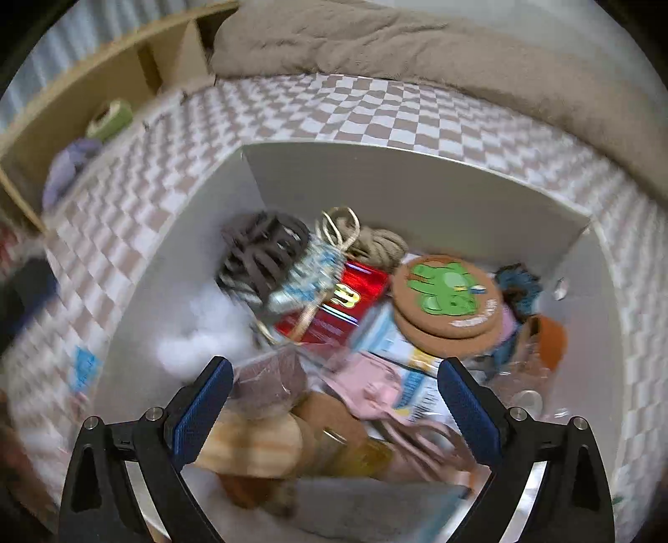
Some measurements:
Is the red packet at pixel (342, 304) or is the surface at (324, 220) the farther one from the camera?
surface at (324, 220)
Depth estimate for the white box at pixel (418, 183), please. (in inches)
6.8
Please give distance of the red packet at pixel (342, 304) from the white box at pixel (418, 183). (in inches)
4.2
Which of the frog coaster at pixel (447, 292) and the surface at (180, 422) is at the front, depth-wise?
surface at (180, 422)
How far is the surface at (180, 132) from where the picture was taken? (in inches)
16.0
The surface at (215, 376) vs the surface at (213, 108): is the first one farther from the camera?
No.
